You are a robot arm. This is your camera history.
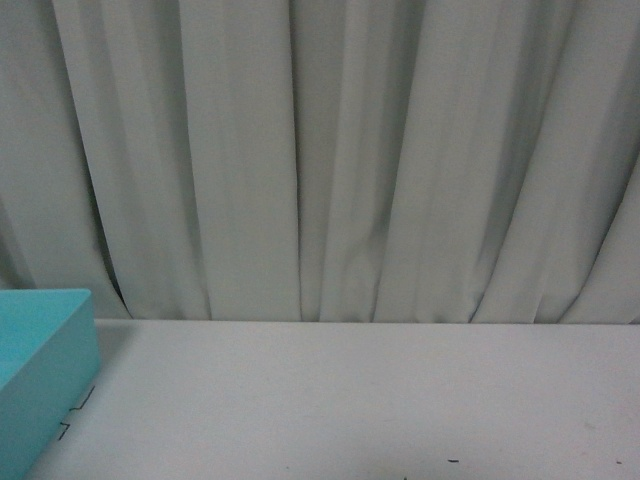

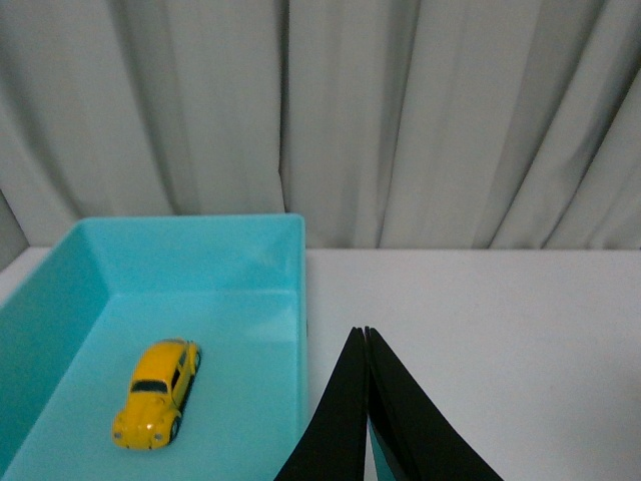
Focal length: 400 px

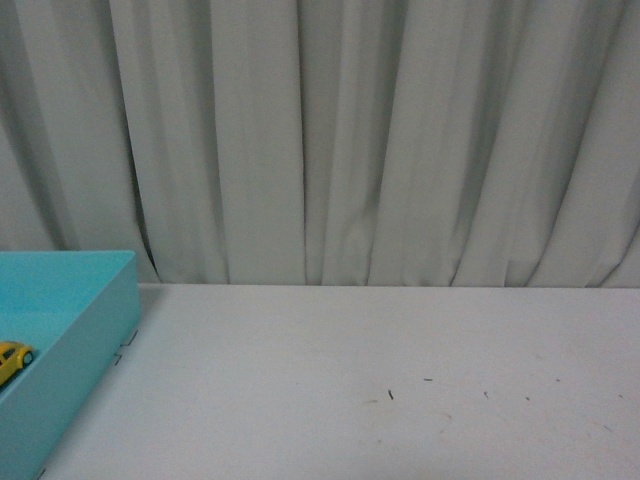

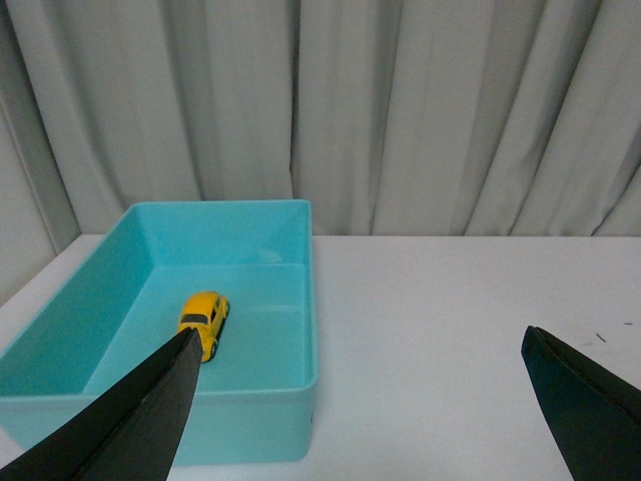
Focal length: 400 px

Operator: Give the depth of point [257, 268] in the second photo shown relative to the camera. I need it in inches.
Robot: 18.2 in.
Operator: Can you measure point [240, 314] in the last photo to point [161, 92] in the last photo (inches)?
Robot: 11.7 in.
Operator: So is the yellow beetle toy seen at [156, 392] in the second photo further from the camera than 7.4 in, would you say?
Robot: Yes.
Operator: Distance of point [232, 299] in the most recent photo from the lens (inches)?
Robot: 20.2 in.
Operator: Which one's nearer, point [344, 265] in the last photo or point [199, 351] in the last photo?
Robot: Point [199, 351] in the last photo.
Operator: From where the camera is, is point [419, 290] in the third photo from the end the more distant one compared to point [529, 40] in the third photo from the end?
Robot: Yes.
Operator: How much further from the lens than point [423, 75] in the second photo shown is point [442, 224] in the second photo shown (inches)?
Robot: 5.0 in.
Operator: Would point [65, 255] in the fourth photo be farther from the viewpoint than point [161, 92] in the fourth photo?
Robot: Yes.
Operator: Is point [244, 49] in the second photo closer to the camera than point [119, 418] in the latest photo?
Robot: No.
